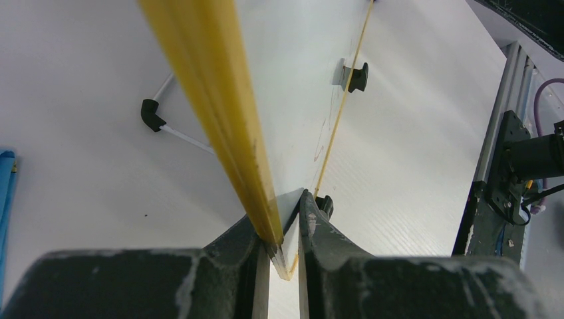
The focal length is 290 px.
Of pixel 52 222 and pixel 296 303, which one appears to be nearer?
pixel 52 222

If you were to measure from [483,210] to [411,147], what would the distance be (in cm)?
12.7

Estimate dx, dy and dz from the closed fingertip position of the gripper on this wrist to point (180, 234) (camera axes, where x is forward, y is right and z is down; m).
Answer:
(0.055, -0.074, 0.034)

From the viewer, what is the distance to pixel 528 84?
16.78 inches

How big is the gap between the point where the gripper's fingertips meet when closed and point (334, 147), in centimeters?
14.9

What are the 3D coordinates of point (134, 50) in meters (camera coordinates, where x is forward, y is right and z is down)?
(0.215, -0.115, -0.083)

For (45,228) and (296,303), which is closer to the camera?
(45,228)

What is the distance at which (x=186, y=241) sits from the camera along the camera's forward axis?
8.09 inches

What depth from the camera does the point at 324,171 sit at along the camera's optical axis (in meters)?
0.275

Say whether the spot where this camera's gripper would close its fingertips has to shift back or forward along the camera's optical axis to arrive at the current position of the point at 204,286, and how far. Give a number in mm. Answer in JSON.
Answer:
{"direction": "back", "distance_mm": 113}

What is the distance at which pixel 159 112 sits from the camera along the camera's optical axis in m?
0.214

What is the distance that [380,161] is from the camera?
0.314 metres

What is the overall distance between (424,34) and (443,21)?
0.140 feet

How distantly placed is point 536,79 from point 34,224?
2.023 ft

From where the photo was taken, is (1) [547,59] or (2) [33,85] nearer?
(2) [33,85]

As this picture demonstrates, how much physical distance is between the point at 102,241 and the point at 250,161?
16.6cm

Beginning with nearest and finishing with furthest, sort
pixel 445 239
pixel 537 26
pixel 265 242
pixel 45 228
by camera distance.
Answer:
pixel 265 242 < pixel 45 228 < pixel 537 26 < pixel 445 239

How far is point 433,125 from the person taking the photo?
0.354 meters

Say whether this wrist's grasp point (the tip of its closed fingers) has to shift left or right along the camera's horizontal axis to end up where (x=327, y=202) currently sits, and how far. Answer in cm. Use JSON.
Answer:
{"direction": "right", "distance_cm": 3.8}

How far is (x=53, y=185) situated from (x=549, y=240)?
22.83 inches

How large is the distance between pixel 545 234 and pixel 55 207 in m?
0.567

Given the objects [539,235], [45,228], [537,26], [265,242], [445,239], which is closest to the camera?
[265,242]

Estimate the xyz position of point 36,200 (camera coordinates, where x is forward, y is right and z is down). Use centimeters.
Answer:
(17.2, -15.1, 2.4)

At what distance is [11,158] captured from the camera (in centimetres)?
16.5

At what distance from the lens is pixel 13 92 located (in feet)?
0.580

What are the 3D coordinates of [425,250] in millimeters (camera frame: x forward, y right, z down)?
(318, 155, 101)

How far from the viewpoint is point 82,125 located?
0.623 feet
